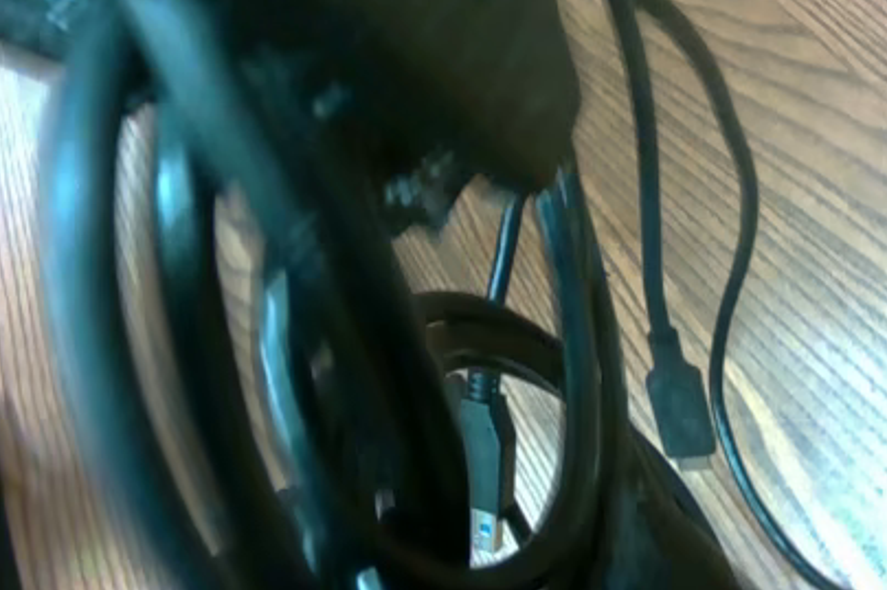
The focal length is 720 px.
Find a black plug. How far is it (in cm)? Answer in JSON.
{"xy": [675, 380], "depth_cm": 29.8}
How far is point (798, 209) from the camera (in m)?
0.303
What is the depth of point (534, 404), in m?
0.316
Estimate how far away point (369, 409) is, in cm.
7.6
